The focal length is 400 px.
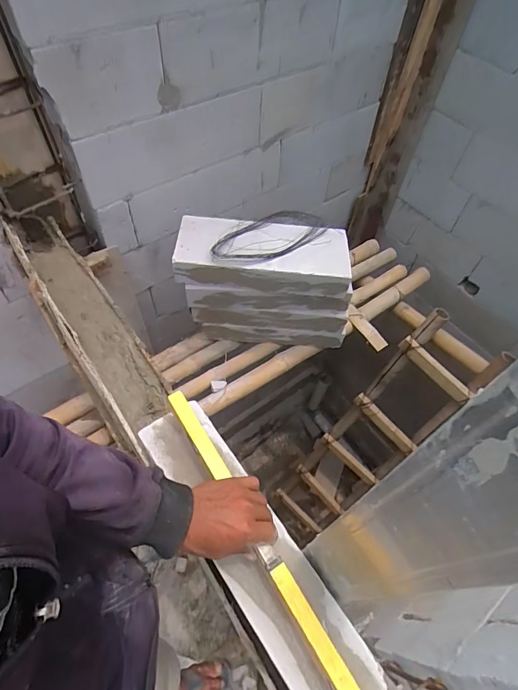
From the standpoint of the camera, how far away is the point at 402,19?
148.5 cm

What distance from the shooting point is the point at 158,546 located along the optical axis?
42.6 centimetres

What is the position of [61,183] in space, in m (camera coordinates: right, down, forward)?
(-0.592, -0.486, 1.201)

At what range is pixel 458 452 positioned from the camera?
0.605 feet

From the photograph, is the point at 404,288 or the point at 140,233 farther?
the point at 404,288

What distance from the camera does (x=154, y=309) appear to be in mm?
1693

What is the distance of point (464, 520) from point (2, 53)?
1310 mm

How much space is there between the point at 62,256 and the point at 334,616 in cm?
103.8

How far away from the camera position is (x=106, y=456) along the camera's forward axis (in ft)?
1.355

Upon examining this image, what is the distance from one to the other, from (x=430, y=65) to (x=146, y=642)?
2038 millimetres

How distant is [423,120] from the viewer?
68.48 inches

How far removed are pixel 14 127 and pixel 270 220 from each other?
2.457ft

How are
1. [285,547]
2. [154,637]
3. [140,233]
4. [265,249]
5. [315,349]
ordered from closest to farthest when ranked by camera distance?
[154,637], [285,547], [265,249], [140,233], [315,349]

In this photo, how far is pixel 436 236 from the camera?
1.948 m

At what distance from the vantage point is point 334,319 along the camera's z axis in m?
1.403

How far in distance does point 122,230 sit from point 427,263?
1.479m

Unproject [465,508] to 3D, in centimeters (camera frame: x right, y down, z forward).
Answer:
(10.2, 8.0, 19.7)

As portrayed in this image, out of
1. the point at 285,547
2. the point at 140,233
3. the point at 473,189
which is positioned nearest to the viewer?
the point at 285,547

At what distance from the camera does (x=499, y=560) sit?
0.190m

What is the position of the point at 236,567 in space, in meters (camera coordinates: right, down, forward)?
(-0.028, 0.279, 0.502)

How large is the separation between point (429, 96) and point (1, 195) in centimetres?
163.8

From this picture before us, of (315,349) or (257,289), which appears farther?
(315,349)
